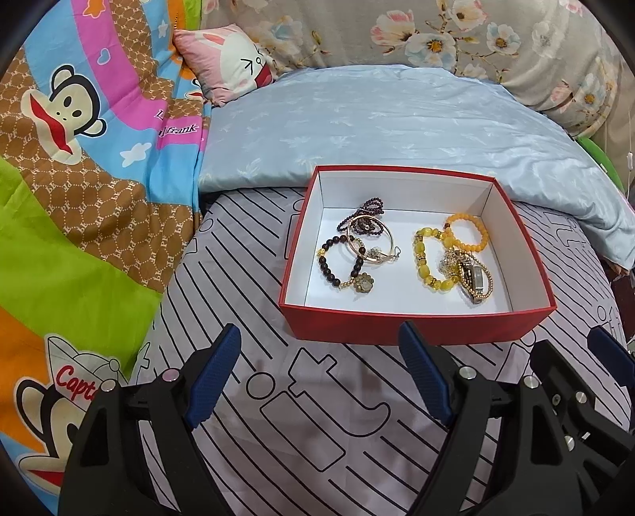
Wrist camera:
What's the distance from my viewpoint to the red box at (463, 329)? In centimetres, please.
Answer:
15.4 cm
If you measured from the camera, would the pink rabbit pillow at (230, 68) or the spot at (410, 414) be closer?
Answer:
the spot at (410, 414)
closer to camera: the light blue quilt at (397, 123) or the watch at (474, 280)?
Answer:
the watch
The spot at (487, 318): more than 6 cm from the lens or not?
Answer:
yes
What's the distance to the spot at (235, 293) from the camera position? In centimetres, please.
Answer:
24.8 cm
